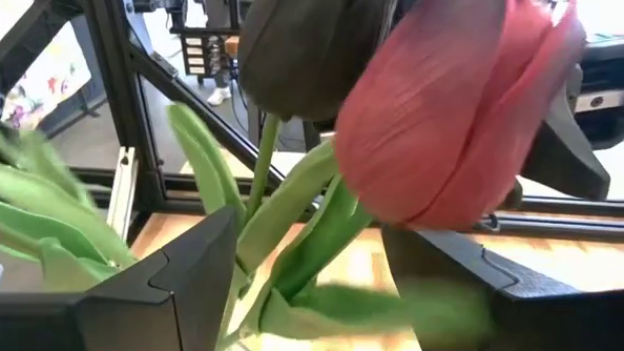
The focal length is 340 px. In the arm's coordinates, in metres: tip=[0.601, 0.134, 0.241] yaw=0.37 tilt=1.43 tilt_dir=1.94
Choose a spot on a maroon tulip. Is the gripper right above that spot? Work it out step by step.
Maroon tulip: at (445, 109)
Going straight down, the gripper lands at: (315, 269)
Gap right in the image ≈ 0.021 m
Gap up in the image ≈ -0.023 m, after correcting for the viewing angle (in raw pixels, the point is above the landing spot)
Image right, in the arm's axes = (cos(yaw), sin(yaw)) = (cos(0.37), sin(0.37)) = (0.932, 0.362)
Image up, in the arm's axes = (-sin(yaw), cos(yaw)) = (-0.362, 0.932)
Move = gap right × image right + gap up × image up = 0.021 × (0.932, 0.362) + (-0.023) × (-0.362, 0.932) = (0.028, -0.014) m
Goal = tip + move = (0.601, 0.134) + (0.028, -0.014) = (0.629, 0.120) m
Length of the move = √(0.028² + (-0.014)²) = 0.031 m
Lined up (within 0.02 m)? 0.031 ≥ 0.02, so no
